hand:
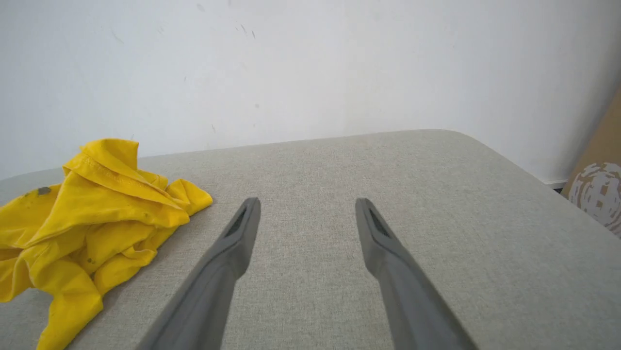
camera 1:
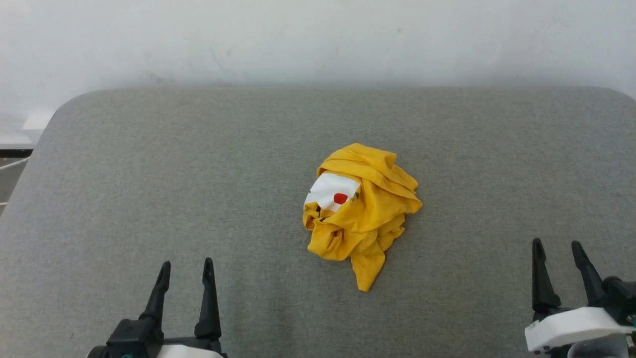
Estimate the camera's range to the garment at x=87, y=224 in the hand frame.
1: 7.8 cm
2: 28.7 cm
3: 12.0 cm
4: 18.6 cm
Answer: 4: 18.6 cm
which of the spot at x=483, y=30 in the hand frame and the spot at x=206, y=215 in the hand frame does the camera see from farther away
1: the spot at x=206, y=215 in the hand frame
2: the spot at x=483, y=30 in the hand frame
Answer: 2: the spot at x=483, y=30 in the hand frame
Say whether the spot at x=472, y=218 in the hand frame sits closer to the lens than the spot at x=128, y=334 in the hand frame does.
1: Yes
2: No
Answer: 2: No
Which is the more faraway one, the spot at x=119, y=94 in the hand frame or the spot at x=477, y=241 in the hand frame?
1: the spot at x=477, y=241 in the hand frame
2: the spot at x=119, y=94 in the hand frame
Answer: 2: the spot at x=119, y=94 in the hand frame
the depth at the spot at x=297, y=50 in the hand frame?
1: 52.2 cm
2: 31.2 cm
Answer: 1: 52.2 cm
